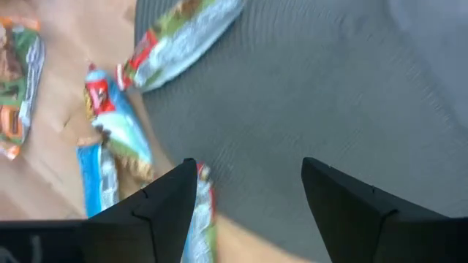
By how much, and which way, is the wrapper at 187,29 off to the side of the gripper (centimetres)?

Left by 4.7cm

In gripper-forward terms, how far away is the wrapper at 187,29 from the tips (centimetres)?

10.6cm

